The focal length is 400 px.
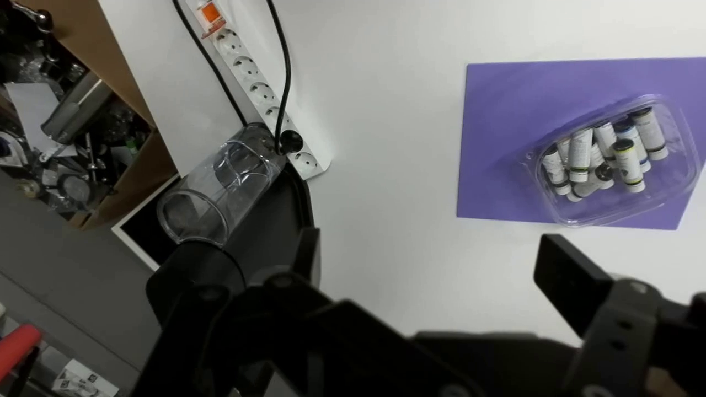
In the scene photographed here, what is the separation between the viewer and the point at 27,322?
4.631ft

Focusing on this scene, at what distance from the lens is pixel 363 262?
80.3 cm

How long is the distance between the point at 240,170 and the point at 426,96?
0.297 metres

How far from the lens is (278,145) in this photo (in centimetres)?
64.6

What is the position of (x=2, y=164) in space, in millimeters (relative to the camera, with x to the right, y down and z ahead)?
(-1307, -134, 1501)

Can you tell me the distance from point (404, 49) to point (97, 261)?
162.0 cm

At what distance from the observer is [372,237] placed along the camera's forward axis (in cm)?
76.5

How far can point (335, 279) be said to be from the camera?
0.846 meters

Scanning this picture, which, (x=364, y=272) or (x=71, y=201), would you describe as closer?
(x=364, y=272)

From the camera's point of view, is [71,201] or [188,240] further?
[71,201]

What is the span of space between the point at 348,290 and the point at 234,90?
0.456 m

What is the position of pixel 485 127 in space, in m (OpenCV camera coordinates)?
(0.193, -0.110, 0.603)

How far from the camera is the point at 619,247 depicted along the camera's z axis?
0.660 m

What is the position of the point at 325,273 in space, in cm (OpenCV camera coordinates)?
(-6.3, 15.2, 84.2)

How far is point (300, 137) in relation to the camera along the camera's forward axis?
0.649m

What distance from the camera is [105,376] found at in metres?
1.471

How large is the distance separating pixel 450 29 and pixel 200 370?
55.6 cm

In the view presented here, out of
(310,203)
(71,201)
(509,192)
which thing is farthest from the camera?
(71,201)

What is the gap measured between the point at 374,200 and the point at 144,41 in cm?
45.8

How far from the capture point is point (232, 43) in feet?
1.945

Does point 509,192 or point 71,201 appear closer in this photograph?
point 509,192

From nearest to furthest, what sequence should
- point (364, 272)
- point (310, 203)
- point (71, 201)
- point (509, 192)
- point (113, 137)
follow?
point (509, 192) < point (310, 203) < point (364, 272) < point (113, 137) < point (71, 201)

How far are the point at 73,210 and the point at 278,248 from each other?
1.379 meters
